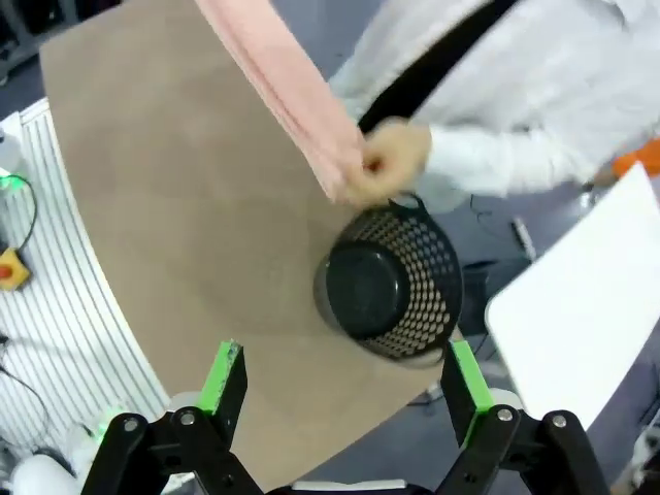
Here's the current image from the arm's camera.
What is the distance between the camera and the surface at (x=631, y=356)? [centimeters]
Somewhere near 100.6 centimeters.
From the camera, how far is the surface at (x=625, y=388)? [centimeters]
About 220.6 centimeters.
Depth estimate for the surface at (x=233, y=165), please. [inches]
The camera is 28.8 inches from the surface at (x=233, y=165).
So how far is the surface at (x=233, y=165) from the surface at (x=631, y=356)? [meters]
Approximately 1.432 meters.
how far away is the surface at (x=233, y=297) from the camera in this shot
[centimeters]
Close to 69.5 centimeters.
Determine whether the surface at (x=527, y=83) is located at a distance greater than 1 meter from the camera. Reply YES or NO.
NO.
